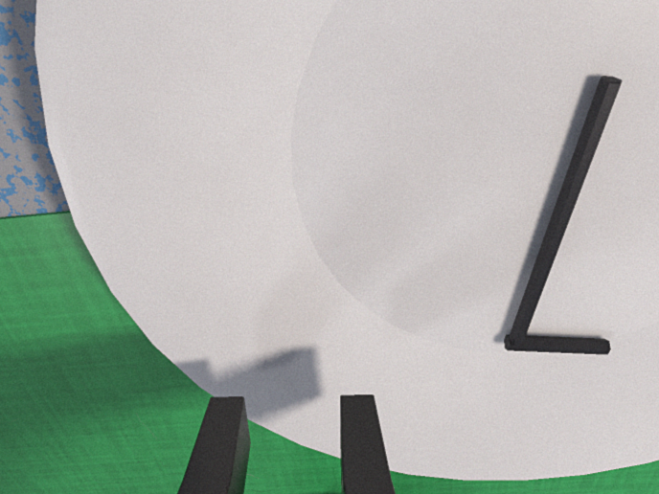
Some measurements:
The distance between the lens and the plate at (385, 206) is 13.4 cm.
The distance between the lens and the hex key at (557, 232) is 13.2 cm.
As the crow flies, the spot at (267, 452) to the hex key at (557, 232) is 13.4 cm.
Seen from the camera, the spot at (382, 66) lies at a depth of 11.3 cm.
